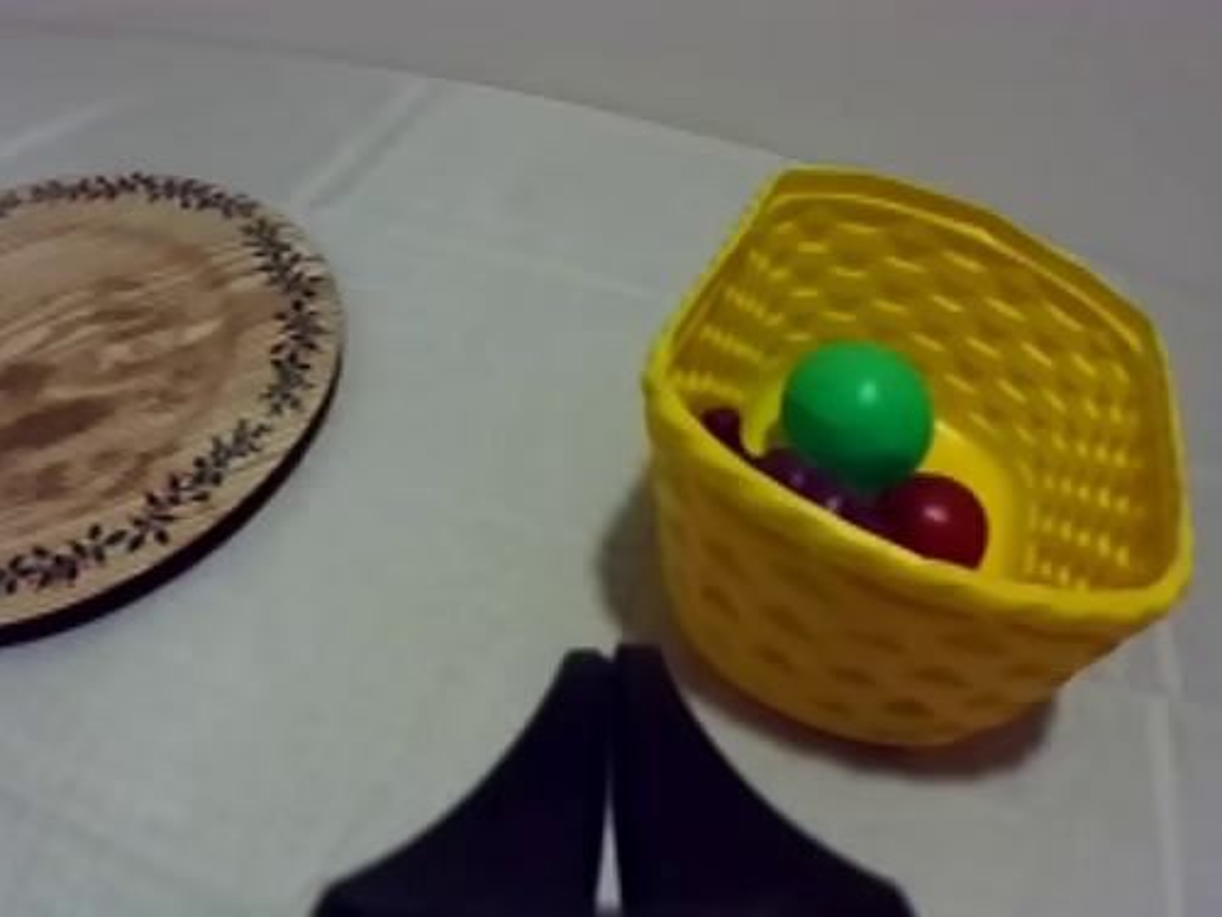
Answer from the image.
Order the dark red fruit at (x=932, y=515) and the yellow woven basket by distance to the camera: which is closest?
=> The dark red fruit.
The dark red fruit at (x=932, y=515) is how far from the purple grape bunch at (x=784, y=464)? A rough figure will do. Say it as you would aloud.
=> Six centimetres.
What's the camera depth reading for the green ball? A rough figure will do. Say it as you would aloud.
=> Thirty-six centimetres.
